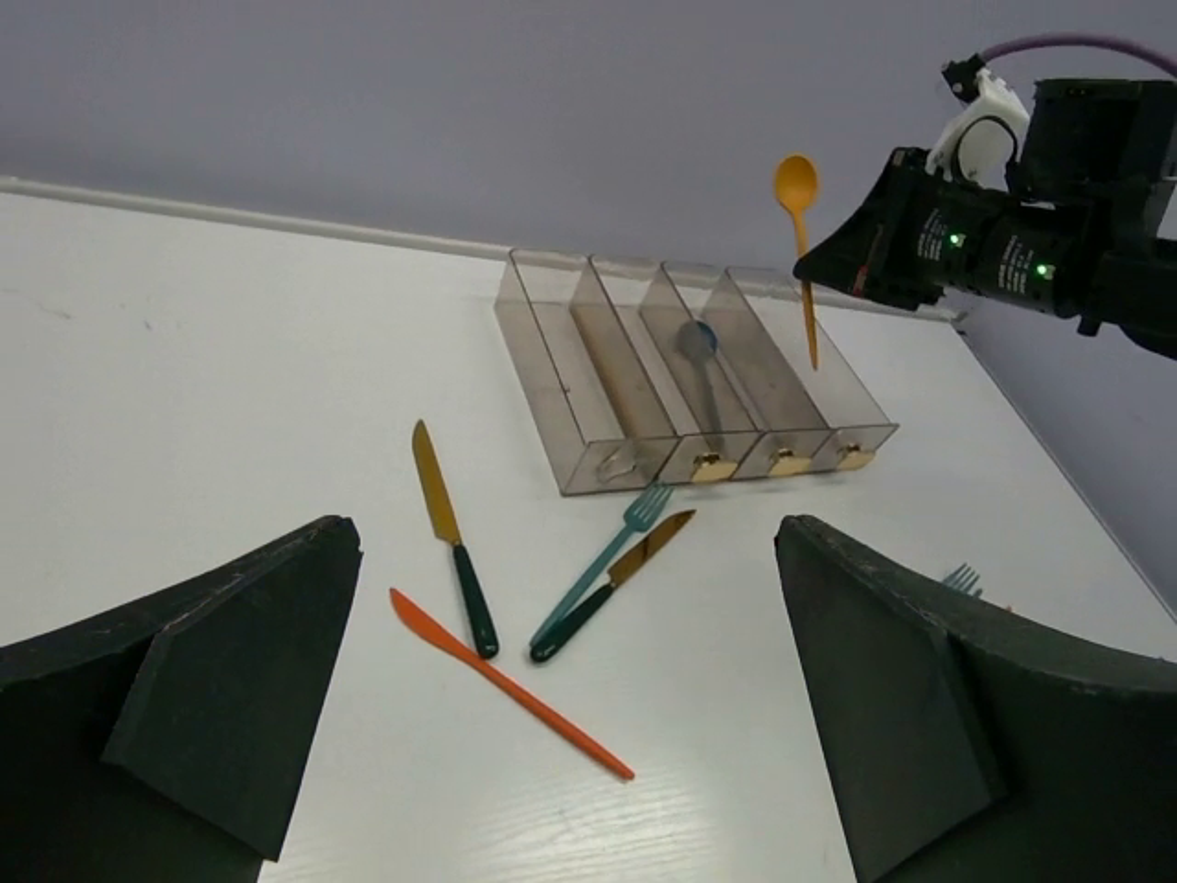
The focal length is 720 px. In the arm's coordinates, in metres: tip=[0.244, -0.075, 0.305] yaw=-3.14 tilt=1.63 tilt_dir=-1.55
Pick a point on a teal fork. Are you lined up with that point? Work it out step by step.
Teal fork: pixel (648, 506)
Where the gripper would land, going straight down: (391, 868)
Gap right in the image ≈ 0.150 m
Gap up in the image ≈ 0.262 m
Image right, in the arm's axes = (cos(yaw), sin(yaw)) = (cos(-3.14), sin(-3.14)) = (-1.000, -0.002)
Image up, in the arm's axes = (-sin(yaw), cos(yaw)) = (0.002, -1.000)
Move = gap right * image right + gap up * image up = 0.150 * (-1.000, -0.002) + 0.262 * (0.002, -1.000) = (-0.149, -0.262) m
New position = tip + move = (0.244, -0.075) + (-0.149, -0.262) = (0.095, -0.337) m
Distance to move = sqrt((-0.149)^2 + (-0.262)^2) = 0.301 m
Lined up (within 0.02 m)? 0.301 >= 0.02, so no
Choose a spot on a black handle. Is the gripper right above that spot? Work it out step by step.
Black handle: pixel (484, 633)
Where the gripper would land, going straight down: (391, 868)
Gap right in the image ≈ 0.032 m
Gap up in the image ≈ 0.129 m
Image right, in the arm's axes = (cos(yaw), sin(yaw)) = (cos(-3.14), sin(-3.14)) = (-1.000, -0.002)
Image up, in the arm's axes = (-sin(yaw), cos(yaw)) = (0.002, -1.000)
Move = gap right * image right + gap up * image up = 0.032 * (-1.000, -0.002) + 0.129 * (0.002, -1.000) = (-0.032, -0.129) m
New position = tip + move = (0.244, -0.075) + (-0.032, -0.129) = (0.212, -0.204) m
Distance to move = sqrt((-0.032)^2 + (-0.129)^2) = 0.133 m
Lined up (within 0.02 m)? 0.133 >= 0.02, so no
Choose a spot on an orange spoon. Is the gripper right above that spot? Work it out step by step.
Orange spoon: pixel (414, 617)
Where the gripper would land, going straight down: (391, 868)
Gap right in the image ≈ -0.011 m (measured in the arm's xy plane; from this camera angle, the point appears right of the landing spot)
Gap up in the image ≈ 0.136 m
Image right, in the arm's axes = (cos(yaw), sin(yaw)) = (cos(-3.14), sin(-3.14)) = (-1.000, -0.002)
Image up, in the arm's axes = (-sin(yaw), cos(yaw)) = (0.002, -1.000)
Move = gap right * image right + gap up * image up = -0.011 * (-1.000, -0.002) + 0.136 * (0.002, -1.000) = (0.011, -0.136) m
New position = tip + move = (0.244, -0.075) + (0.011, -0.136) = (0.255, -0.211) m
Distance to move = sqrt(0.011^2 + (-0.136)^2) = 0.136 m
Lined up (within 0.02 m)? 0.136 >= 0.02, so no
